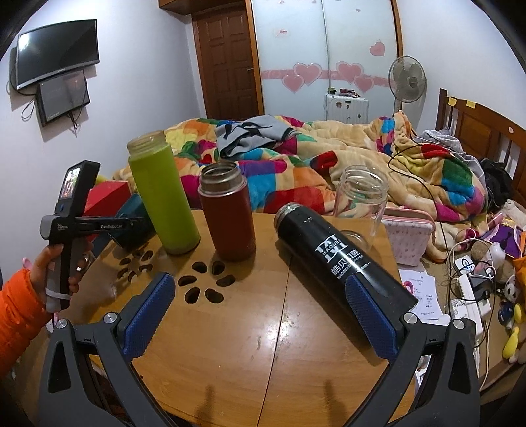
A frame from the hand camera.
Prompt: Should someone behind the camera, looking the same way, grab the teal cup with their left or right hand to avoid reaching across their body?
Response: left

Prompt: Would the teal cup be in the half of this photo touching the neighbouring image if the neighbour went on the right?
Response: no

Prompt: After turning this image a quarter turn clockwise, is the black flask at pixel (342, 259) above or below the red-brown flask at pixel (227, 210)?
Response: below

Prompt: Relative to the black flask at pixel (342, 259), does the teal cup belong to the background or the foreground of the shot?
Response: the background

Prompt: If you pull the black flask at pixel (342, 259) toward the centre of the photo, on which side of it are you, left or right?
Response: left

